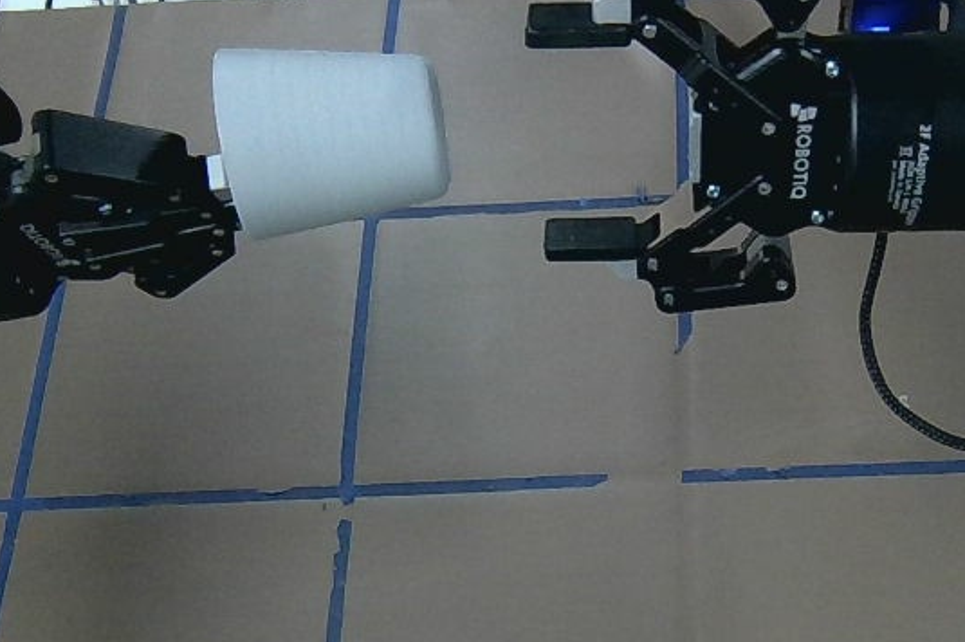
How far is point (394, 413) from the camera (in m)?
0.915
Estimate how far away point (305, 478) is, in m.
0.900
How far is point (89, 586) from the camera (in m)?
0.873
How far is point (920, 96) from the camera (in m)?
0.453
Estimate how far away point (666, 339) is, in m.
0.934
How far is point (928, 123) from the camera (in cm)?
45.4
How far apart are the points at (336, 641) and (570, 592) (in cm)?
16.1
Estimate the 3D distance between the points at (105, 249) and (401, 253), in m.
0.428
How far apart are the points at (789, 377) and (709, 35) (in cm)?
45.7
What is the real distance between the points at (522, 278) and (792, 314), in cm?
20.6
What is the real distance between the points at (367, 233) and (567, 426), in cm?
23.9
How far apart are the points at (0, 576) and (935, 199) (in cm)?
71.4
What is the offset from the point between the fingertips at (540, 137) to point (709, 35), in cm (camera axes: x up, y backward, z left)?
3.1, 2.4, -6.5
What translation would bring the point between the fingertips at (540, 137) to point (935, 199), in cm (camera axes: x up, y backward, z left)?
-2.9, 2.0, -15.0
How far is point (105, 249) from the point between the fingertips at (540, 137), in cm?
21.1
